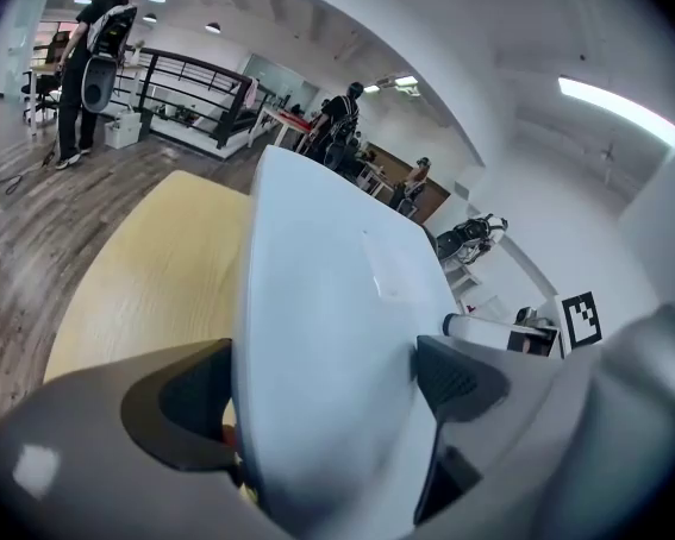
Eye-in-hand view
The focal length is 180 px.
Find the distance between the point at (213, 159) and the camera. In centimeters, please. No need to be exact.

~166 centimeters

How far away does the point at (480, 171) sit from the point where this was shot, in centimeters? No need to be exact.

~246 centimeters

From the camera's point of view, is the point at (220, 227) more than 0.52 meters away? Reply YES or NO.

NO

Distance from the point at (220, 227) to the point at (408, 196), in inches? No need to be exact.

~143 inches

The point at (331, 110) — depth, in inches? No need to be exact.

~75 inches

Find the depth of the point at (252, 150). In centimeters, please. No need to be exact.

~249 centimeters

